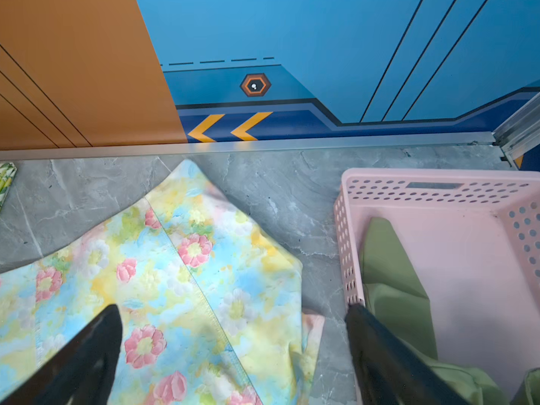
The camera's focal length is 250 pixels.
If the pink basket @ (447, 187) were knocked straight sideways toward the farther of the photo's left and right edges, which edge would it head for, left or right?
left
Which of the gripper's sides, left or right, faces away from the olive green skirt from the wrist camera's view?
left
